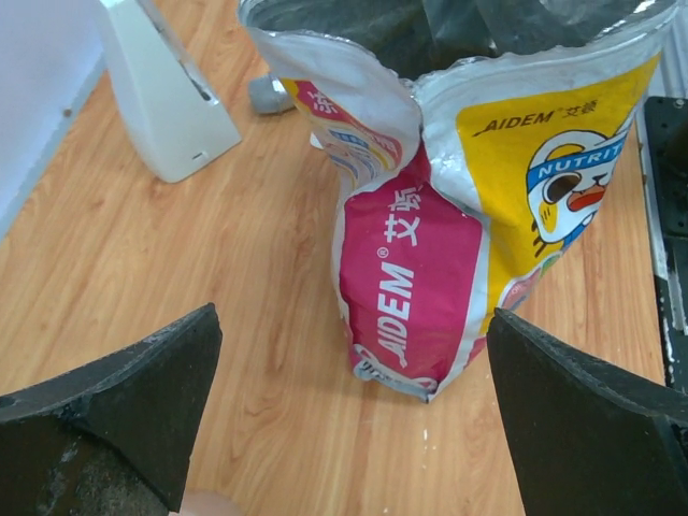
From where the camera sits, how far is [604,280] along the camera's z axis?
0.463m

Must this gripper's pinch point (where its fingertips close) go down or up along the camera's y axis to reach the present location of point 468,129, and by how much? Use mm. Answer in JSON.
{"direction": "up", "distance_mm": 82}

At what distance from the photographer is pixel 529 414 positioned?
0.367ft

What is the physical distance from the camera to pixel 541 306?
455 mm

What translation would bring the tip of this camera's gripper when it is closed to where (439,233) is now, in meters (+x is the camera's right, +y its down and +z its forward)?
(0.055, -0.034, 0.133)

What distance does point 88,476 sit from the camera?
76 mm

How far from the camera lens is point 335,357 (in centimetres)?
44.4

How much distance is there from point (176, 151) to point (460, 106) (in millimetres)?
398

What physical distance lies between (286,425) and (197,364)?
12.42 inches

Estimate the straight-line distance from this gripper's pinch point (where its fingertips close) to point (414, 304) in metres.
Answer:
0.178

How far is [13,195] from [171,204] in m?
0.195

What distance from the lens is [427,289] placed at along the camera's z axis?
12.28 inches

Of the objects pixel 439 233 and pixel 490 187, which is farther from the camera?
pixel 439 233

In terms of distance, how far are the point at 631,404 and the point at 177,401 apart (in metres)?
0.098

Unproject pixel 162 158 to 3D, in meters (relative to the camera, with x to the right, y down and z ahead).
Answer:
(-0.201, -0.111, 0.523)

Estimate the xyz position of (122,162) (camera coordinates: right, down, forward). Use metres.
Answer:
(-0.271, -0.116, 0.574)

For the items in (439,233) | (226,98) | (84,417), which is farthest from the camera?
(226,98)

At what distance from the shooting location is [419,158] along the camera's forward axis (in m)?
0.229

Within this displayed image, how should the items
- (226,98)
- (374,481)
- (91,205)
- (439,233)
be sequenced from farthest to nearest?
(226,98) → (91,205) → (374,481) → (439,233)

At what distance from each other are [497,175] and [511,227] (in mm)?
32

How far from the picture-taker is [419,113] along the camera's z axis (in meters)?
0.205

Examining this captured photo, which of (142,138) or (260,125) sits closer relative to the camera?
(142,138)

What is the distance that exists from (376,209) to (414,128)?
7.1 centimetres

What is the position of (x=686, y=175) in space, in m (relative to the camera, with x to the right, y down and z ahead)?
(0.380, -0.091, 0.500)

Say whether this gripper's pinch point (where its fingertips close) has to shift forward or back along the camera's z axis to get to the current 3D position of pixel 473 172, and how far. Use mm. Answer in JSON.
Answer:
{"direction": "forward", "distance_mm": 90}

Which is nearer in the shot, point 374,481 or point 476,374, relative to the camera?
point 374,481

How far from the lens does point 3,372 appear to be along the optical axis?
18.02 inches
